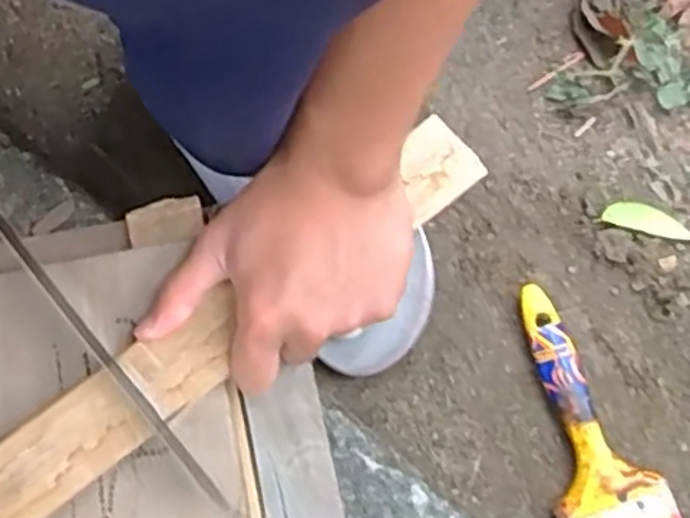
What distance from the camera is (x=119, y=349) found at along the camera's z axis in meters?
0.42

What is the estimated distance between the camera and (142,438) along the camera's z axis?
40.6 centimetres

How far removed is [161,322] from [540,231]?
27.9cm

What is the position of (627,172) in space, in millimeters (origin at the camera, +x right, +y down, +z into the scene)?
(189, -60, 571)

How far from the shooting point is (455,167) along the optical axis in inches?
17.17

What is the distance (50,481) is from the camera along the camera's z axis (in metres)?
0.40

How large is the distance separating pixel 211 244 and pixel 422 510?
185 millimetres

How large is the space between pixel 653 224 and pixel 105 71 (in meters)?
0.39

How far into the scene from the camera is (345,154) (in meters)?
0.37

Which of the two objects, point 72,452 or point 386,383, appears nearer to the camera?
point 72,452

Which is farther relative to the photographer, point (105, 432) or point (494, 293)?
point (494, 293)

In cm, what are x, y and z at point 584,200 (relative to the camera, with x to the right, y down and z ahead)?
(15.9, -4.1, 56.5)

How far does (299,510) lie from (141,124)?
0.955 ft

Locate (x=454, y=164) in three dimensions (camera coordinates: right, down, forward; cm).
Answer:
(5.6, -5.1, 43.6)

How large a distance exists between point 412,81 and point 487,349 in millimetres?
256

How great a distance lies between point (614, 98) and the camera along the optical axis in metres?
0.58

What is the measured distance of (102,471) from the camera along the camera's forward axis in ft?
1.33

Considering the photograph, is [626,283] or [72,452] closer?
[72,452]

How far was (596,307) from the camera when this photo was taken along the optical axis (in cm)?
56.2

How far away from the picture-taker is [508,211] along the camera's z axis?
0.57 meters

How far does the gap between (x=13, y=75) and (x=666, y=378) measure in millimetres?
491
